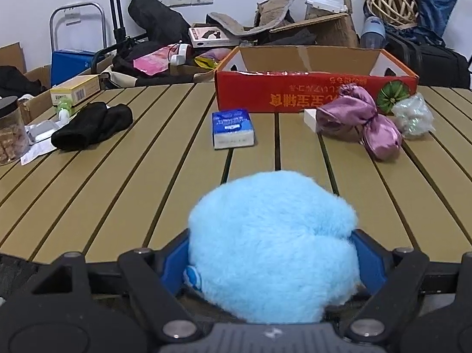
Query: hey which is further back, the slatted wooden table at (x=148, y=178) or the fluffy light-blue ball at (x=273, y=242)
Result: That would be the slatted wooden table.
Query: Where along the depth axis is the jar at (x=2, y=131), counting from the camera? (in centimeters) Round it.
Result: Somewhere near 38 cm.
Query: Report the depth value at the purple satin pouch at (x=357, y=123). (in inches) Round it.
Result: About 16 in from the camera.
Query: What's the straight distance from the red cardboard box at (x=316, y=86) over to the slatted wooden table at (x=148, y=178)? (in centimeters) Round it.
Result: About 29 cm, straight-line.
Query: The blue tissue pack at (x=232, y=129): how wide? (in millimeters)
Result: roughly 55 mm
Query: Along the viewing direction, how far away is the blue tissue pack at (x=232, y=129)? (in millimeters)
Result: Maybe 418 mm.
